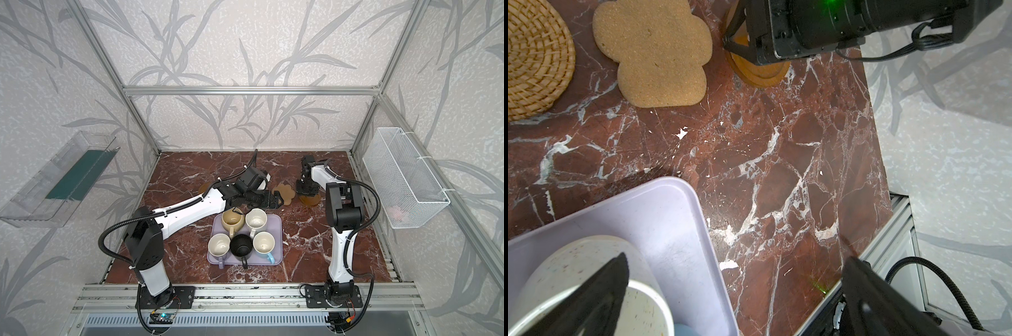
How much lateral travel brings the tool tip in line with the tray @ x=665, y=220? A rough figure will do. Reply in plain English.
It's 3 inches to the left.
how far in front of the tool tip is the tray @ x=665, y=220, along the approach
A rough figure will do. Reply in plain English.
Something like 4 inches.
